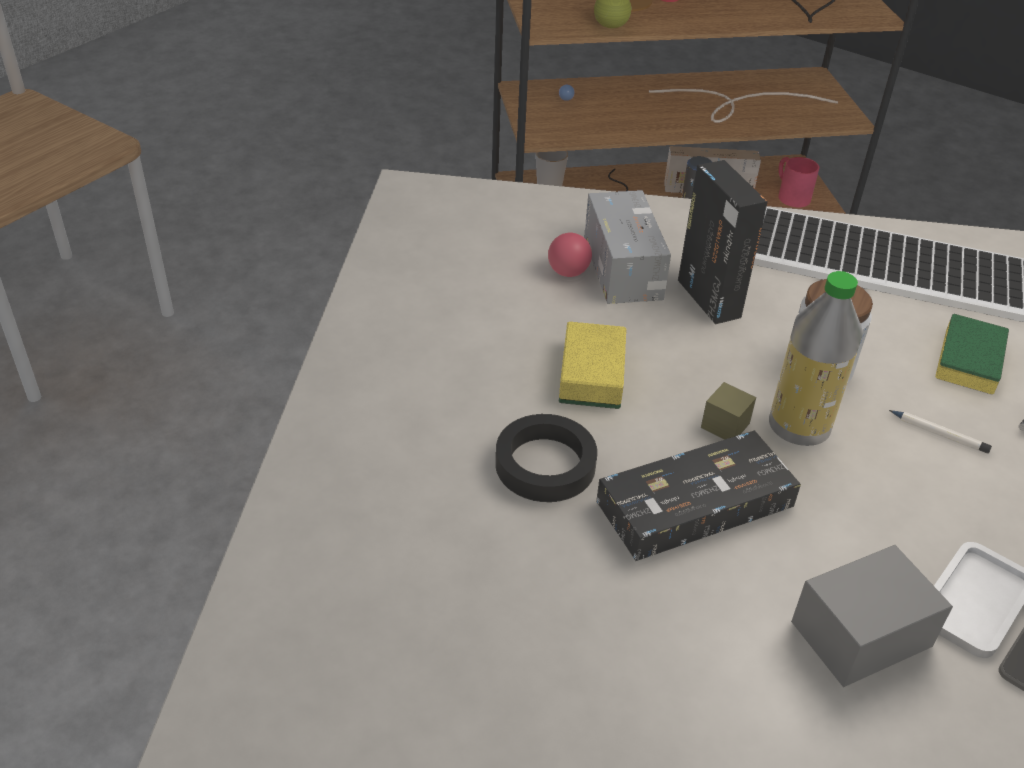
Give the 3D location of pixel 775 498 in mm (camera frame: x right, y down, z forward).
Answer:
(267, 116, 1104)

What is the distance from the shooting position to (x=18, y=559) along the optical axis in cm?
207.6

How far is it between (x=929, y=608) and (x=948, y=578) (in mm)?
110

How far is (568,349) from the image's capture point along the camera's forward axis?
125.2cm

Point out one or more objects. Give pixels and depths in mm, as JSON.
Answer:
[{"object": "box", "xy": [870, 614], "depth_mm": 955}]

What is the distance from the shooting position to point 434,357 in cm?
128.7

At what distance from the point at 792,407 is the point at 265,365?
62.99 inches

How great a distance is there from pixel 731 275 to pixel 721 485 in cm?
31.3

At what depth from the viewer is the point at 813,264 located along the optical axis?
1.429m

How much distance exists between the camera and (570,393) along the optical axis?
4.012 ft

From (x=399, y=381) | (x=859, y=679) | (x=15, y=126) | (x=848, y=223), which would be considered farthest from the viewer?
(x=15, y=126)

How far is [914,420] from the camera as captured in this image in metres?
1.223

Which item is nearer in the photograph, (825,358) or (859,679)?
(859,679)

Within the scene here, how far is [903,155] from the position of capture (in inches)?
131.26

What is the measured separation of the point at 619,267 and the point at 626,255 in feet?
0.057

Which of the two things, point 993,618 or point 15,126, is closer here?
point 993,618

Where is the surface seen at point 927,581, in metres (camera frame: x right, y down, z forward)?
(0.375, 0.178, 0.985)

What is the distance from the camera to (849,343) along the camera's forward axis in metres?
1.107
